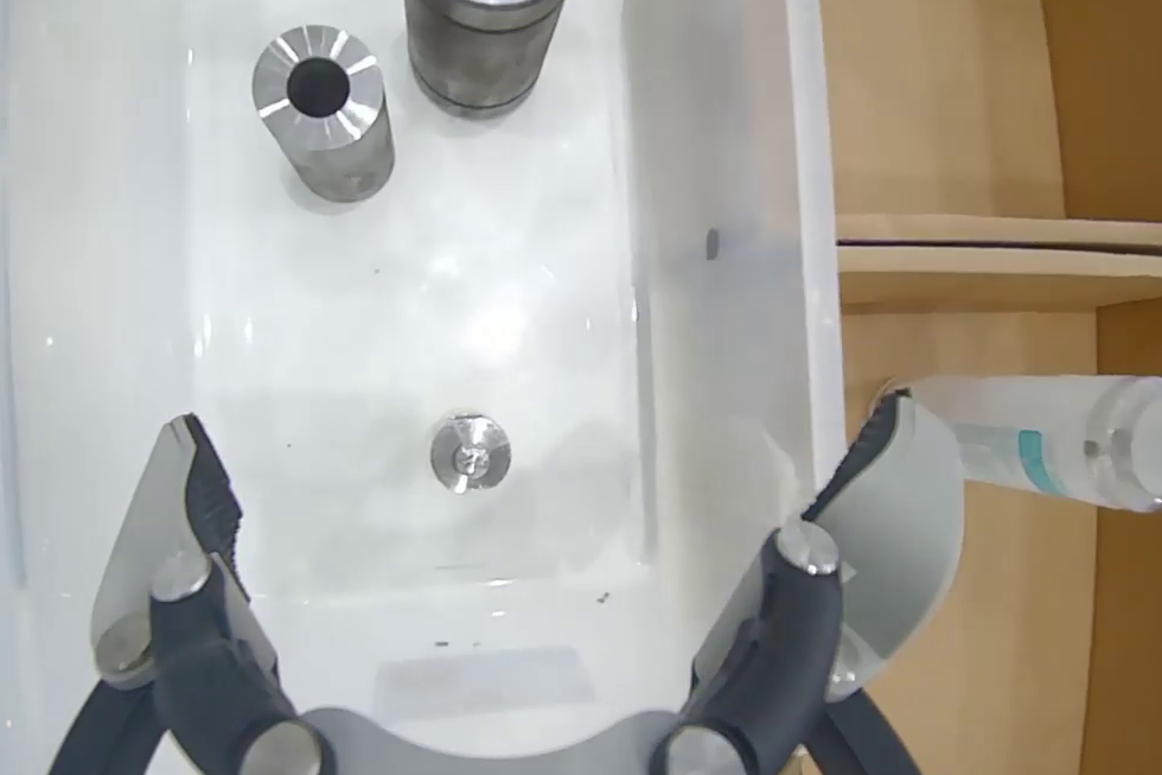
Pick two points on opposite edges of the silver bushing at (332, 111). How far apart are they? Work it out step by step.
Physical size ≈ 3.6 cm
Edges: (264, 122), (387, 104)
Apparent size = √((387 − 264)² + (122 − 104)²) = 124 px
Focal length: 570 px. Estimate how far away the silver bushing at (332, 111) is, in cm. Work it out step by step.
Depth = focal length × physical size / apparent size = 570 × 3.6 / 124 = 16.5 cm
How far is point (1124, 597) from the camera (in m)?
0.24
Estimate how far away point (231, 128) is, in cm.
20.6
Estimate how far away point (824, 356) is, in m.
0.13
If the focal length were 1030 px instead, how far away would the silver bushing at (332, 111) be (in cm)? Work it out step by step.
Depth = focal length × physical size / apparent size = 1030 × 3.6 / 124 = 29.9 cm
